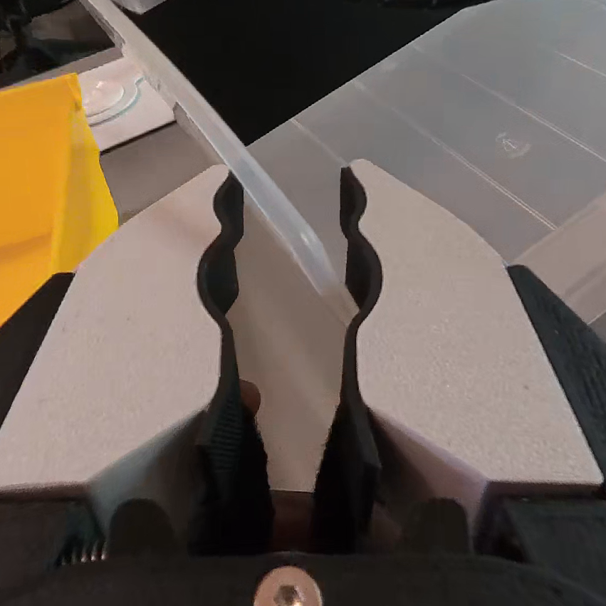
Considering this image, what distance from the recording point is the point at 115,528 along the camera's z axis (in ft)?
0.205

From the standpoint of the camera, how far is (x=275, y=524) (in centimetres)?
24.5

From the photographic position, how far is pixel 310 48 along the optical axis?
211mm

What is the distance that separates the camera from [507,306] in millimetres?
87

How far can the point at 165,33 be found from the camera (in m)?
0.182

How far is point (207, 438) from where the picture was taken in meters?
0.073

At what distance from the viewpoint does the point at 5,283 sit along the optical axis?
0.367 metres
